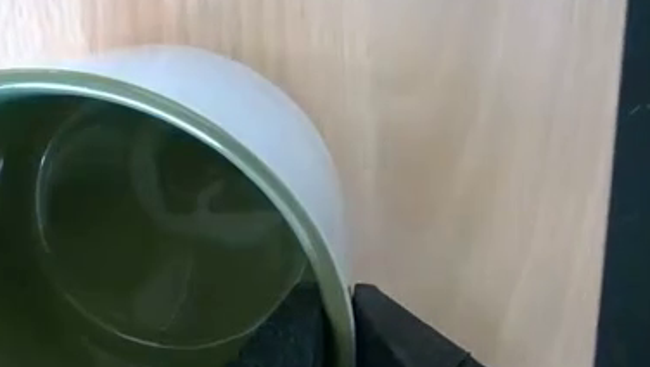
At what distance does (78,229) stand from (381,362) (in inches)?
4.28

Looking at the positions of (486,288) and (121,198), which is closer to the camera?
(121,198)

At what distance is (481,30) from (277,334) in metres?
0.12

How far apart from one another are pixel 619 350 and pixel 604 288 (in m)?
0.03

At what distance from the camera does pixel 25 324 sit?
138mm

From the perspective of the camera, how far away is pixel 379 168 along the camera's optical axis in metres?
0.17

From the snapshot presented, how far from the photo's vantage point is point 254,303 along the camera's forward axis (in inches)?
6.27

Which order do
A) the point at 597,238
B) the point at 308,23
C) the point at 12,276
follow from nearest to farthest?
the point at 12,276 < the point at 308,23 < the point at 597,238

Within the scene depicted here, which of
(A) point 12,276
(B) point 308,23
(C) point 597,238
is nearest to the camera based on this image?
(A) point 12,276

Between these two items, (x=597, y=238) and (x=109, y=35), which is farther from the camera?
(x=597, y=238)

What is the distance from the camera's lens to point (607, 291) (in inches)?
7.40

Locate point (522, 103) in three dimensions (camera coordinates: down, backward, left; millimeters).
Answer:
(-23, -170, -57)

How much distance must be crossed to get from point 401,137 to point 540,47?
46mm

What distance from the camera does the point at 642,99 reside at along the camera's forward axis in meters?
0.17

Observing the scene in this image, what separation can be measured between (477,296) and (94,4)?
14.8 centimetres

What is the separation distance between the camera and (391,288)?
0.18 m

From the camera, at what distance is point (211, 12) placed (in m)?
0.16

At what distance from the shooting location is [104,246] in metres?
0.15

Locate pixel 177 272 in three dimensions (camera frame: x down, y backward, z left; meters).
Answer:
(0.026, -0.159, 0.043)

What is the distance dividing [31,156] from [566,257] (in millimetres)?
163

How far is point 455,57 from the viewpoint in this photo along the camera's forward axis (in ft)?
0.54

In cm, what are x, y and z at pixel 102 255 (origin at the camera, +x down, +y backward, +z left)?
(2.1, -15.5, 6.4)

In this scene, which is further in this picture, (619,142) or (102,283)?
(619,142)
